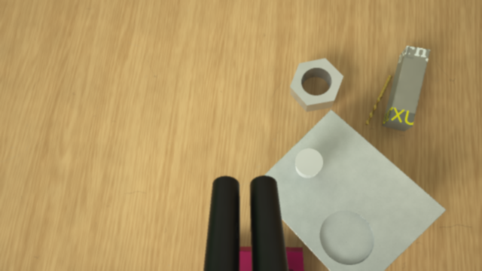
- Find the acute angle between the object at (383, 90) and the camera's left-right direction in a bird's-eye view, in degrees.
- 62 deg
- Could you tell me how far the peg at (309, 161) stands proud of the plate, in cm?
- 3 cm
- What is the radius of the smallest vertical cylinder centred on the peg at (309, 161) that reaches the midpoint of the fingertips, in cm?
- 3 cm
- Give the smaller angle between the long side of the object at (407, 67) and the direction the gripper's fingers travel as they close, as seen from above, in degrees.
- 72 deg
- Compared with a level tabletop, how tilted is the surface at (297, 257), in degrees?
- 0 deg
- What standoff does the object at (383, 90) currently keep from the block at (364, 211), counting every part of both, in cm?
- 2 cm
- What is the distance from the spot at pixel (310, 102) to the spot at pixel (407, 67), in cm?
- 8 cm
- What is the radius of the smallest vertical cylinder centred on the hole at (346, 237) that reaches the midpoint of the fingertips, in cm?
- 6 cm
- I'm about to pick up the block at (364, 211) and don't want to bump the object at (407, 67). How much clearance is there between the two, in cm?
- 3 cm
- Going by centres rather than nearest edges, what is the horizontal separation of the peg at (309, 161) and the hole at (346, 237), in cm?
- 5 cm
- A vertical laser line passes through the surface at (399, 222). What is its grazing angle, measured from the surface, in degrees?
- 90 deg
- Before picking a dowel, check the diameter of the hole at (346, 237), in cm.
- 4 cm
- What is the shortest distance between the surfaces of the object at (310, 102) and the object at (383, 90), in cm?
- 3 cm
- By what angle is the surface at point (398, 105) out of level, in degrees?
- 1 deg
